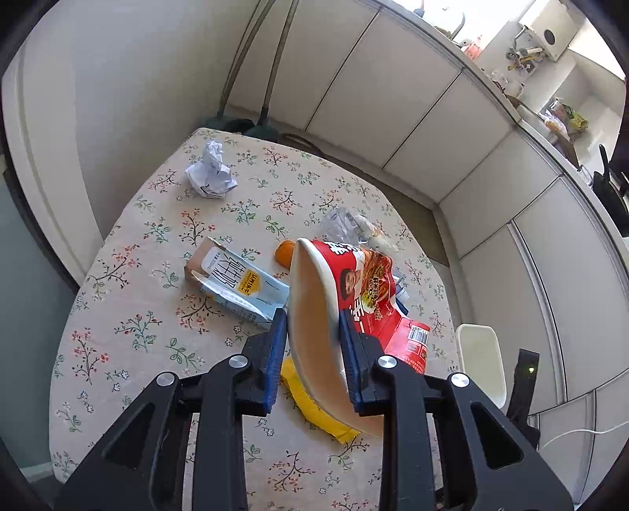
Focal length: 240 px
Query: Which has the larger depth value, pixel (x=424, y=397) or pixel (x=354, y=134)?
Result: Pixel (x=354, y=134).
Query: Which has the larger depth value, pixel (x=197, y=156) or pixel (x=488, y=173)?
Result: Pixel (x=488, y=173).
Query: Which has the larger depth value, pixel (x=507, y=248) or pixel (x=297, y=107)?
Result: Pixel (x=297, y=107).
Query: Let me know the depth of pixel (x=139, y=290).
Result: I'd say 220 millimetres.
